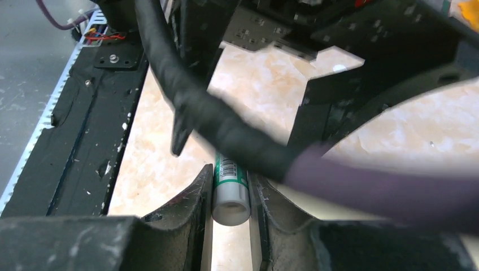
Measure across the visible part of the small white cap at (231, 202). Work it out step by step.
Physical size: about 2.1 cm
Edges: (231, 182), (231, 226)
Size in pixels = 226 - 182 = 44 px
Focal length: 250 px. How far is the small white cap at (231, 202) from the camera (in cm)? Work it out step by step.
Distance = focal length * physical size / size in pixels = 250 * 2.1 / 44 = 11.9 cm
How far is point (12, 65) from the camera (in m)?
0.390
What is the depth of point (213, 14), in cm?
9.1
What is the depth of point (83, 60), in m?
0.389
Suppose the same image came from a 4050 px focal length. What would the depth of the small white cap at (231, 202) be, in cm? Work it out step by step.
Distance = focal length * physical size / size in pixels = 4050 * 2.1 / 44 = 193.3 cm
